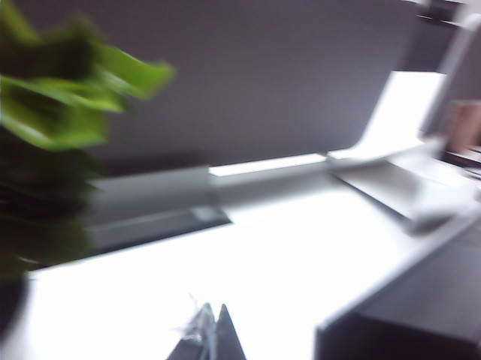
For alignment with the plant near (46, 175), how should the TCP move sideways and vertically in the tool frame, in centimetres?
7.8 cm to the left, 0.9 cm up

